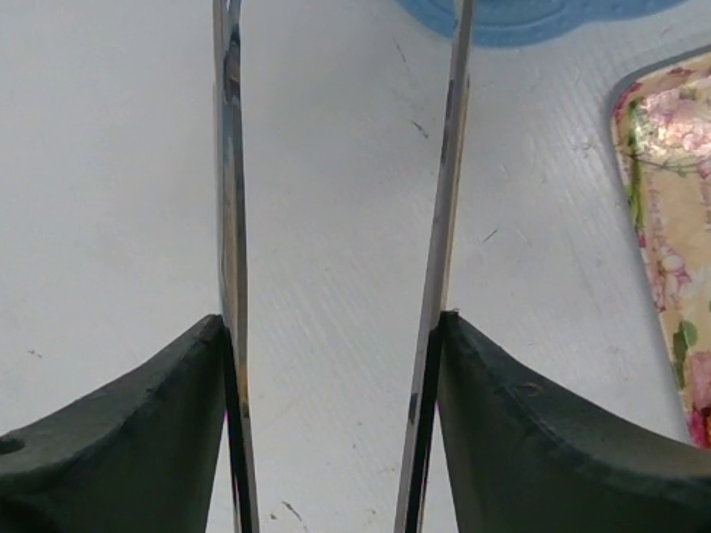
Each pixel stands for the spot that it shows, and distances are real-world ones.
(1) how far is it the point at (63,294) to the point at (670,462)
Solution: Approximately 430 mm
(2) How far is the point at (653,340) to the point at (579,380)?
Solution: Approximately 45 mm
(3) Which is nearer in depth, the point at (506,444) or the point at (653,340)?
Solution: The point at (506,444)
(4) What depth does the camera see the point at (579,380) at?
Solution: Approximately 354 mm
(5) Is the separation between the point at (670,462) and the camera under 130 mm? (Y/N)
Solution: Y
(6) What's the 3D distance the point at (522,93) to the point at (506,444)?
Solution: Approximately 264 mm
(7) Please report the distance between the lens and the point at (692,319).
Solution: Approximately 327 mm
